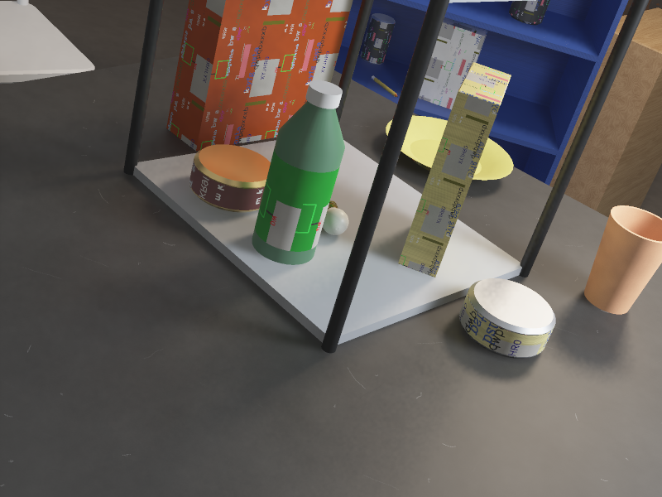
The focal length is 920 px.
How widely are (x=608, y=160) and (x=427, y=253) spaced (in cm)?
196.4

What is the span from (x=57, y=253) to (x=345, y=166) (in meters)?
0.382

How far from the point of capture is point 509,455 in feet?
2.372

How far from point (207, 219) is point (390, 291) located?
7.48 inches

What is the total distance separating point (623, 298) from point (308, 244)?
13.29 inches

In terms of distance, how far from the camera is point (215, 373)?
0.717m

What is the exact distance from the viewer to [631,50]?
2572mm

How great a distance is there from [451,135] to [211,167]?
23.9 cm

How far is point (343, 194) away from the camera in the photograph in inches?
39.59

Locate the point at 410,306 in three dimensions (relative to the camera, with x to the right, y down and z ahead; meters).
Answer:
(0.073, 0.053, 0.850)

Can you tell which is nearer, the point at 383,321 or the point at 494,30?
the point at 383,321

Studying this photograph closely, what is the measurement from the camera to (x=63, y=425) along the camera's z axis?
63.1 cm

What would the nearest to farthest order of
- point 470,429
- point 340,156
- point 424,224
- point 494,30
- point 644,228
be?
point 470,429, point 340,156, point 424,224, point 644,228, point 494,30

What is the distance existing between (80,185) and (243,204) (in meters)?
0.160

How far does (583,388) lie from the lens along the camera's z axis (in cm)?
82.6

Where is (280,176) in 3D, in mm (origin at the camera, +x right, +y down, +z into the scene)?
(-45, -64, 818)

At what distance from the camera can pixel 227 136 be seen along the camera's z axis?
1045mm

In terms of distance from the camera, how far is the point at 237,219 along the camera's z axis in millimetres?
904

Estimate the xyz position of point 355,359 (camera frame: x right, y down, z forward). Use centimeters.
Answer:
(2.1, 9.4, 77.7)

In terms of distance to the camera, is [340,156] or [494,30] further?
[494,30]

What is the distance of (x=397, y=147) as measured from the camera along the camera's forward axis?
26.66 inches

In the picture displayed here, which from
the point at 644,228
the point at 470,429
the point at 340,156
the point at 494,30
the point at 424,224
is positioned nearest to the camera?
the point at 470,429
